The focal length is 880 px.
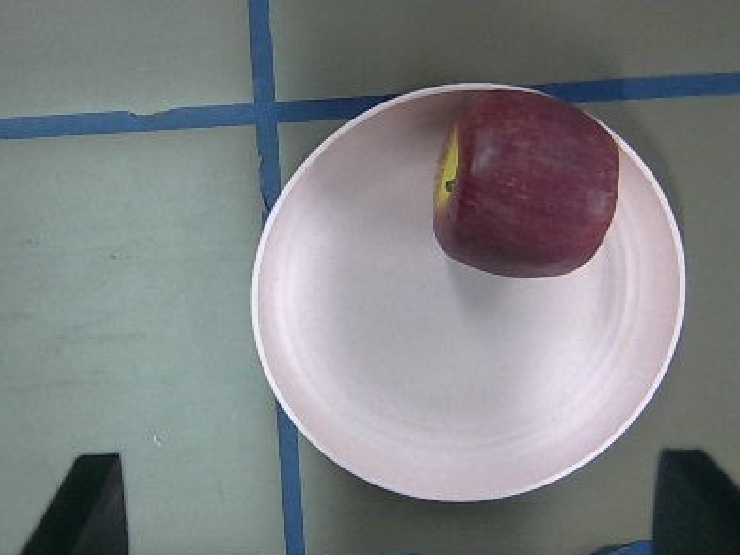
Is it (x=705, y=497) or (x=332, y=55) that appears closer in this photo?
(x=705, y=497)

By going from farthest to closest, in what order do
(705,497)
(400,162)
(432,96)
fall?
(400,162), (432,96), (705,497)

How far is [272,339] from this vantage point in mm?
413

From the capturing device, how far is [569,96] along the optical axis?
1.345ft

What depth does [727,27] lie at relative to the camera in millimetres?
406

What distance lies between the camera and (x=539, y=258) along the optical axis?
0.35m

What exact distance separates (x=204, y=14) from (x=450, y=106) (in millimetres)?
119

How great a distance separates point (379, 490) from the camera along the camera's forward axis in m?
0.46

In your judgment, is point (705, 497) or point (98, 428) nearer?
point (705, 497)

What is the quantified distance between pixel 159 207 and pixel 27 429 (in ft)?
0.45

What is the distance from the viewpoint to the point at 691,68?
1.345 ft

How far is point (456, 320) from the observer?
1.419 feet

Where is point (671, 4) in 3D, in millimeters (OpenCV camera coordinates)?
(136, -123, 402)

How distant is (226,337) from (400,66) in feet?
0.51

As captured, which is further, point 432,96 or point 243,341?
point 243,341

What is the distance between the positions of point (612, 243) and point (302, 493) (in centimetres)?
20.0

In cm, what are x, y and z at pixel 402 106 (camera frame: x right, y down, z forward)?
(1.4, -7.5, 38.3)

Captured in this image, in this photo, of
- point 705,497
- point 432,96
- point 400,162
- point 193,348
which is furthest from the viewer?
point 193,348

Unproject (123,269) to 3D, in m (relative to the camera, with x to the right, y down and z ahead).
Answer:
(-0.120, -0.004, 0.422)

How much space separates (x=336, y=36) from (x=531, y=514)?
0.861 feet

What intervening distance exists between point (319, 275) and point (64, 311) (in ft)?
0.42

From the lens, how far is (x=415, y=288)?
427 mm

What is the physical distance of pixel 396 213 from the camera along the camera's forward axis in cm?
41.7
